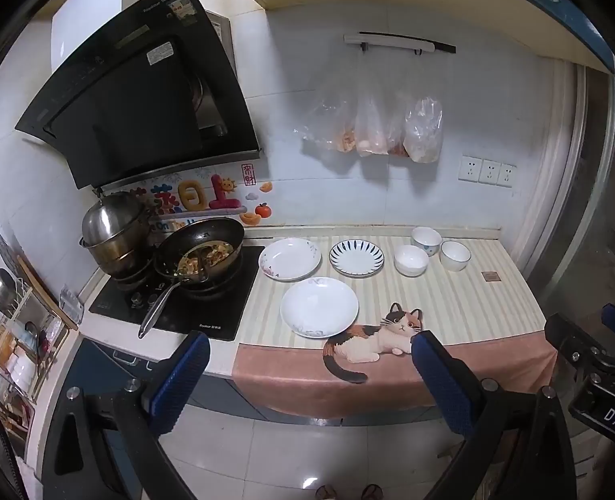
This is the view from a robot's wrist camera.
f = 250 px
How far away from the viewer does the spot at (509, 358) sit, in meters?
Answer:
Maybe 0.478 m.
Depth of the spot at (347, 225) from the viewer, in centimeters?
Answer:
It's about 95.0 cm away.
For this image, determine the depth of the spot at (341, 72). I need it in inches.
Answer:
22.9 in from the camera.
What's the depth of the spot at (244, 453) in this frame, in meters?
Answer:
Approximately 0.933 m.
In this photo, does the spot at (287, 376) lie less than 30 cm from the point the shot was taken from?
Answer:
no
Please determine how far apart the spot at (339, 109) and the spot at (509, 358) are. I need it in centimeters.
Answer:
That's roughly 85.8 cm.
